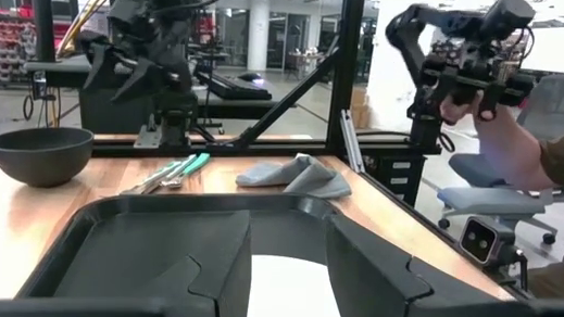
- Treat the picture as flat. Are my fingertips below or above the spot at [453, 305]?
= Above.
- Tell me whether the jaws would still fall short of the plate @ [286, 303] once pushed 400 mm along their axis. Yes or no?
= No.
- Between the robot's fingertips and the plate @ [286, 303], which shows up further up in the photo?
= The robot's fingertips.
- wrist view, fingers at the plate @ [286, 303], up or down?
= down
